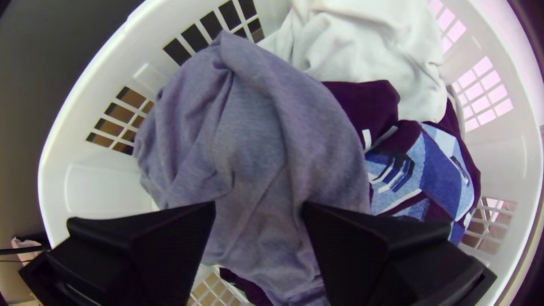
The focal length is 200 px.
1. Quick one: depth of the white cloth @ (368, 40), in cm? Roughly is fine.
roughly 13 centimetres
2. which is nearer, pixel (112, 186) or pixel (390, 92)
pixel (390, 92)
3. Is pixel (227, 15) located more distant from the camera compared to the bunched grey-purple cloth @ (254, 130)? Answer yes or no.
yes
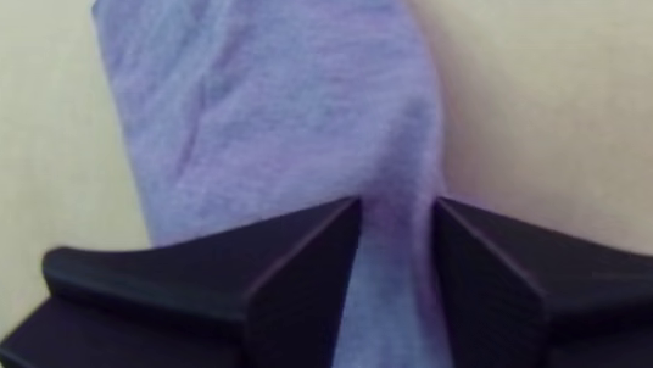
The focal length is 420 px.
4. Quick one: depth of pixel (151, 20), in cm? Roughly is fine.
roughly 16 centimetres
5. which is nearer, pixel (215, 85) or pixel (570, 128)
pixel (570, 128)
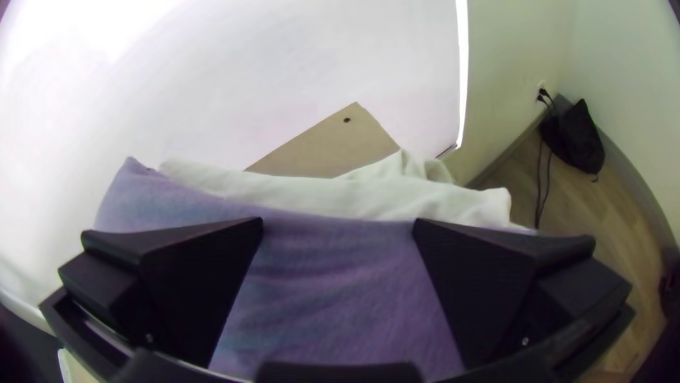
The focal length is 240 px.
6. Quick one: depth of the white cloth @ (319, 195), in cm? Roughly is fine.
roughly 13 centimetres
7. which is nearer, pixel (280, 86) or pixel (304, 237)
pixel (304, 237)
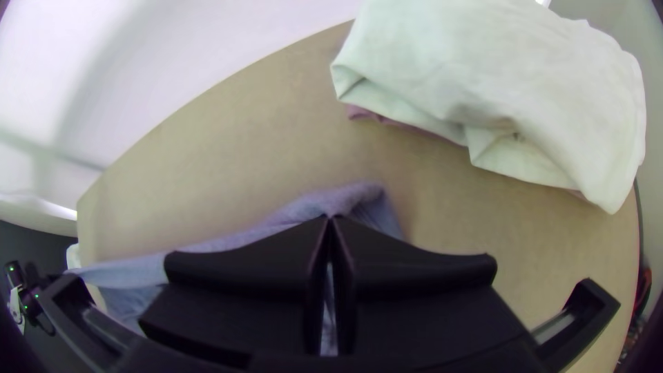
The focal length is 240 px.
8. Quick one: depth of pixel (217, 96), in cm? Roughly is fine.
roughly 27 centimetres
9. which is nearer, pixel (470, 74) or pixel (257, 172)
pixel (470, 74)
